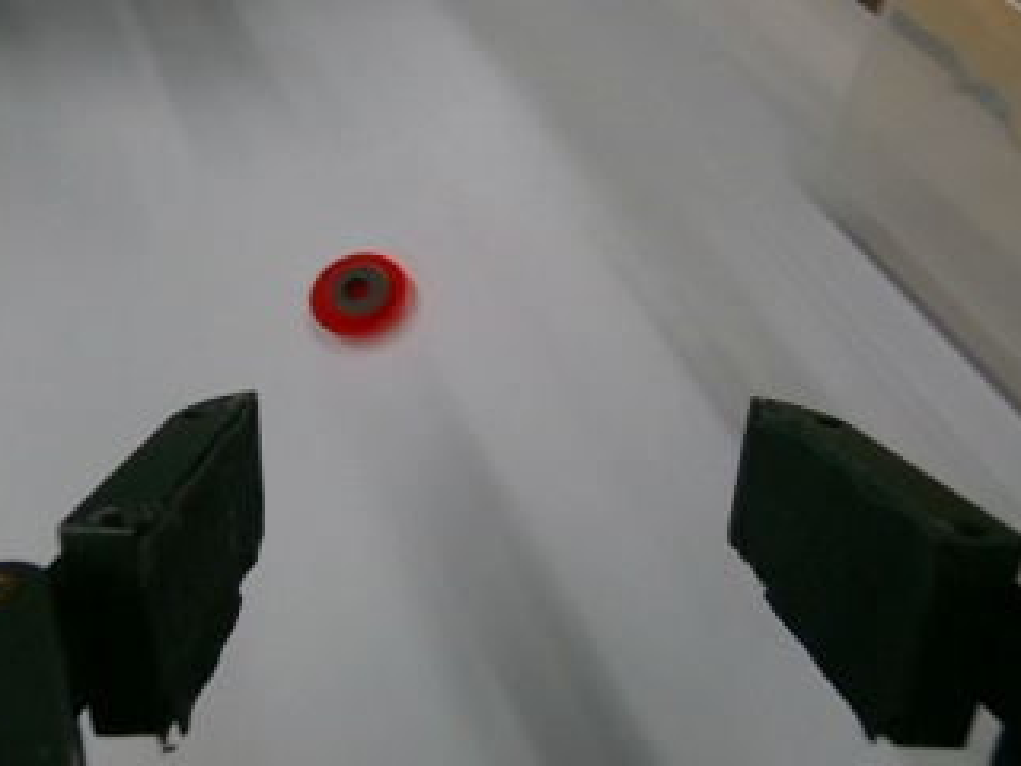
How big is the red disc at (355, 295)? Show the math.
True size ≈ 2.8 cm
Opposite edges: (311, 295), (403, 295)
Apparent size = 403 - 311 = 92 px
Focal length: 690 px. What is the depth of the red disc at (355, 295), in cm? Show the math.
Depth = focal length * true size / apparent size = 690 * 2.8 / 92 = 21.0 cm
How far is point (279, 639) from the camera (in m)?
0.170
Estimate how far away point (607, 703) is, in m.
0.153
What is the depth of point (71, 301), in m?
0.230
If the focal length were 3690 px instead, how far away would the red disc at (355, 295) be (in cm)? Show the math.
Depth = focal length * true size / apparent size = 3690 * 2.8 / 92 = 112.3 cm
